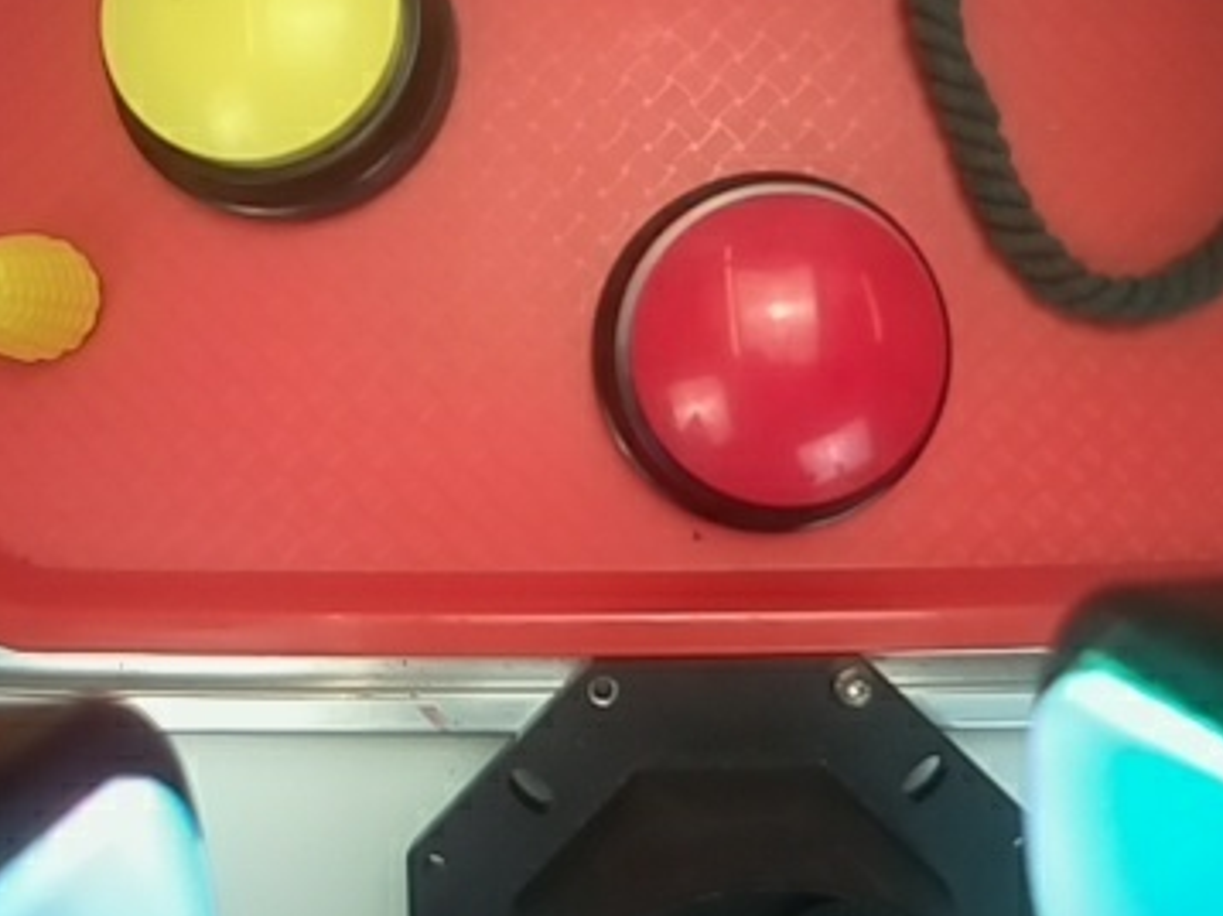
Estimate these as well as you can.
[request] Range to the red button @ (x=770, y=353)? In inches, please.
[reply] 9.8 in
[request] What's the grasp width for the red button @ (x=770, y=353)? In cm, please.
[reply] 8.1 cm
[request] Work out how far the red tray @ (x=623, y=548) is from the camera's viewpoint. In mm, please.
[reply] 280 mm
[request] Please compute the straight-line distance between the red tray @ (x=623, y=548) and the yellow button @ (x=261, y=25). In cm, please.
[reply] 14.9 cm
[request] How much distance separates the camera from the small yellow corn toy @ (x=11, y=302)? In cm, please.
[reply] 24.8 cm
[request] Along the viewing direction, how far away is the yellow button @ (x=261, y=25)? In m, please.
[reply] 0.250 m
